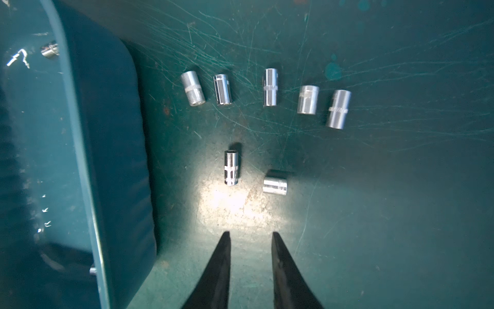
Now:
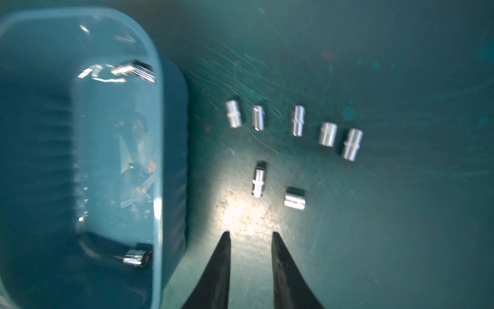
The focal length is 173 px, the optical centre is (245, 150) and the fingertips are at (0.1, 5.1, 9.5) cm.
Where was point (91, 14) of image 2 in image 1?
out of view
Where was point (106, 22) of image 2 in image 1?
out of view
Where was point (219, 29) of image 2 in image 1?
out of view
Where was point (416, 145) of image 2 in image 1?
[418, 101]
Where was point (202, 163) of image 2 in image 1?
[165, 152]
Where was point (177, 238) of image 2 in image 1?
[141, 241]
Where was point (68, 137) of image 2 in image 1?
[8, 138]
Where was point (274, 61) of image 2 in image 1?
[236, 16]
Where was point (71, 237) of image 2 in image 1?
[31, 250]
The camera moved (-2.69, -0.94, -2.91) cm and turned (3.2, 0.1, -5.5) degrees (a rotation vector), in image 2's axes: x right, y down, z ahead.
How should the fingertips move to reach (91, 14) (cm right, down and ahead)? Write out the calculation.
Match in image 1: out of view, so can't triangulate
Estimated depth ~ 12.2 cm
Right of the camera ~ -10.9 cm
Down from the camera ~ -8.9 cm
From the fingertips = (right, down, depth) - fingertips = (-10.9, -8.9, 12.2) - (0.1, 5.1, 9.5) = (-11.0, -14.0, 2.7) cm
Is that point where the fingertips would close? no
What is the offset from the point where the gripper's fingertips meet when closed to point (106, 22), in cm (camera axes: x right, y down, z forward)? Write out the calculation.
Match in image 1: out of view, so can't triangulate
Estimated depth ~ 12.9 cm
Right of the camera ~ -10.4 cm
Down from the camera ~ -8.9 cm
From the fingertips = (right, down, depth) - fingertips = (-10.4, -8.9, 12.9) - (0.1, 5.1, 9.5) = (-10.5, -14.0, 3.4) cm
Is that point where the fingertips would close? no
